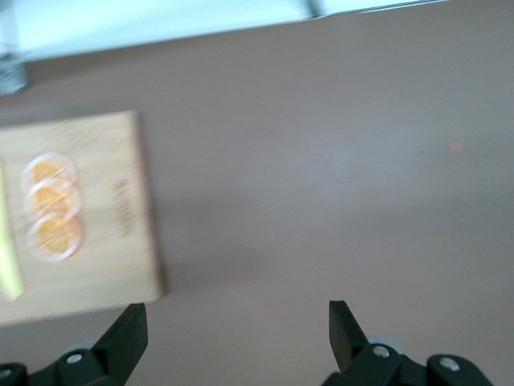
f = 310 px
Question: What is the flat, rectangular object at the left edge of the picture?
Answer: A light wooden cutting board

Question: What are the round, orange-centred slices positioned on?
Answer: The slices are on the light wooden board.

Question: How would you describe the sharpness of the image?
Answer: The image is somewhat soft and blurry, particularly away from the gripper.

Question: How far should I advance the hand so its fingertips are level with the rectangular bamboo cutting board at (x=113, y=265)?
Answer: 21.9 centimetres

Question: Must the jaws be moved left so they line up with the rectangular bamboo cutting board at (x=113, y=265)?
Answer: Yep

